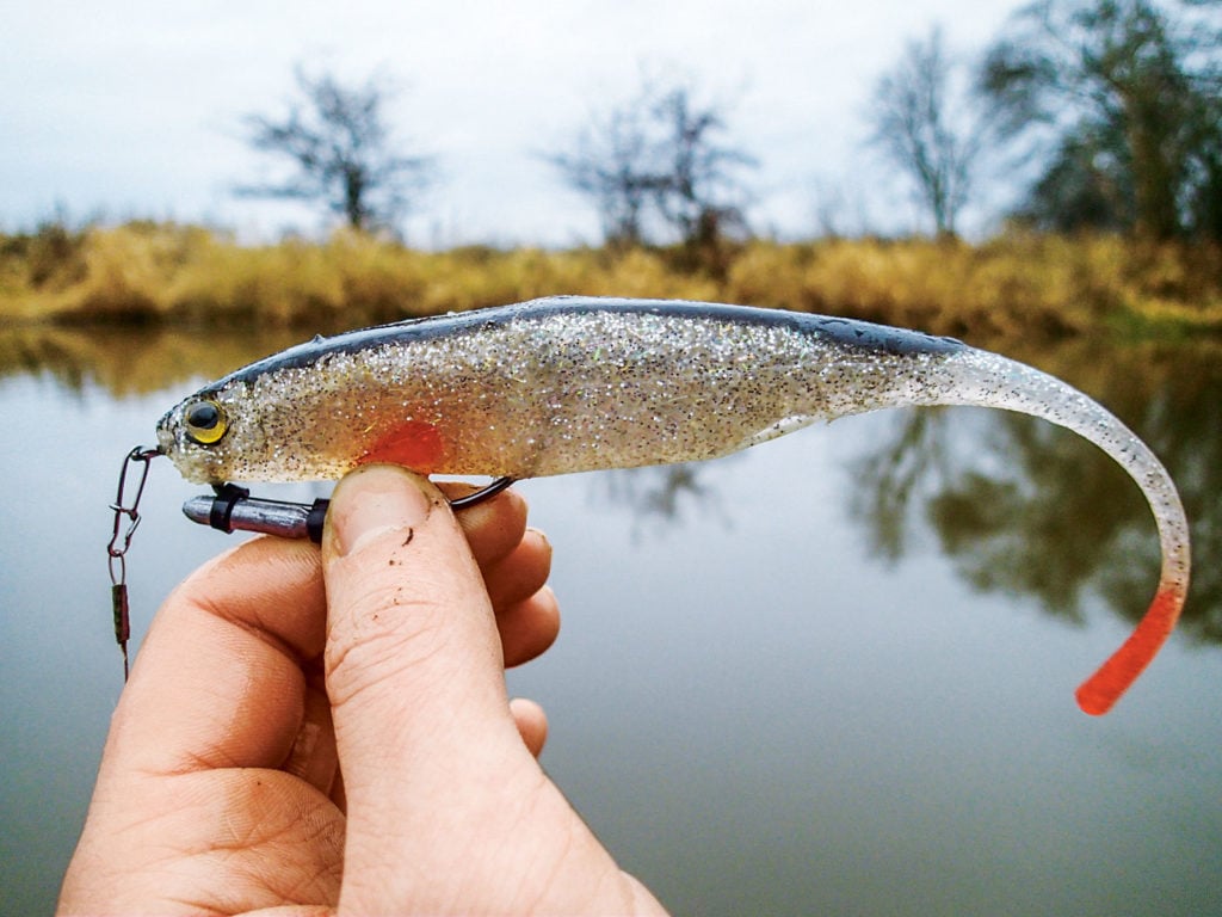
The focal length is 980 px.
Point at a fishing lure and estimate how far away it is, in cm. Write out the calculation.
Location: (615, 407)
Opposite edges: (174, 407), (1150, 451)
Span in pixels = √((1150 − 174)² + (451 − 407)²) = 977 px
Physical span ≈ 14.0 cm
Distance from the camera = focal length × physical span / span in pixels = 980 × 14.0 / 977 = 14.0 cm
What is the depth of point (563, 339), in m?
0.139
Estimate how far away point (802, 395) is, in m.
0.139
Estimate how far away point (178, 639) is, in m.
0.150
